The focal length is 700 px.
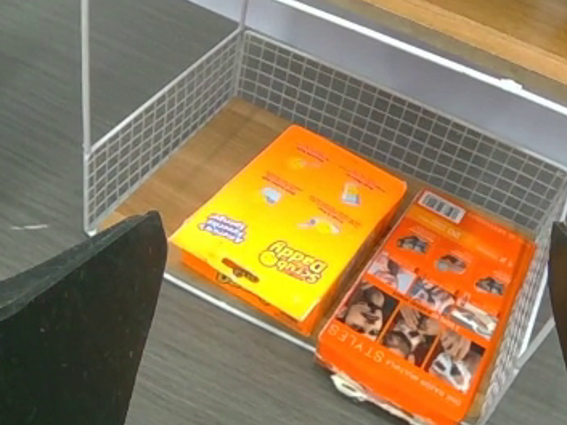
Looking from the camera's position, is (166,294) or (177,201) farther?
(177,201)

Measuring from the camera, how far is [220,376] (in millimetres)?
455

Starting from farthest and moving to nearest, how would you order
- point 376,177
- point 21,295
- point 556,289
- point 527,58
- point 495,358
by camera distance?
1. point 376,177
2. point 495,358
3. point 527,58
4. point 556,289
5. point 21,295

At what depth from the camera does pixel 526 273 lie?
499mm

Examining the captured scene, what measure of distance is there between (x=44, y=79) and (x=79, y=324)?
55.4 centimetres

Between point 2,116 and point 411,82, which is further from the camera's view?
point 411,82

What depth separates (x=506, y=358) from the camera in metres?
0.438

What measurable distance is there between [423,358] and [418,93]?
0.344m

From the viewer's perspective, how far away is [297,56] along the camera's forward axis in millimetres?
584

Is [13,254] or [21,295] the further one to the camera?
[13,254]

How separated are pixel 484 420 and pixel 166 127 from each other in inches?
12.13

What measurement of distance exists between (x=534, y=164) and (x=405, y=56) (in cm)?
20.3

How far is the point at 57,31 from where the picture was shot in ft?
2.207

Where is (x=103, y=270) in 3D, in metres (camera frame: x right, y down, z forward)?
(-0.030, 0.010, 0.123)

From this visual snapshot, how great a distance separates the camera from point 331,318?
1.470ft

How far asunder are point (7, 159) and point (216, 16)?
28.0 cm

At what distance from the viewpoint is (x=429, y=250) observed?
50.1 centimetres

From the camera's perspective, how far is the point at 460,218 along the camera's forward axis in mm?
528

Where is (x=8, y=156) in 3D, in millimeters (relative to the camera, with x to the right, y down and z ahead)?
(-208, -44, 556)

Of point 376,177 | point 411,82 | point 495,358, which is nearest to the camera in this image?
point 495,358

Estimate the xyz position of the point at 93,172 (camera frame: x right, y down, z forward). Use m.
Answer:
(-0.122, -0.027, 0.472)

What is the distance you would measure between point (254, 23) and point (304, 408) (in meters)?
0.438

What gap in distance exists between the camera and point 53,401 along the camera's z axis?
10.6cm
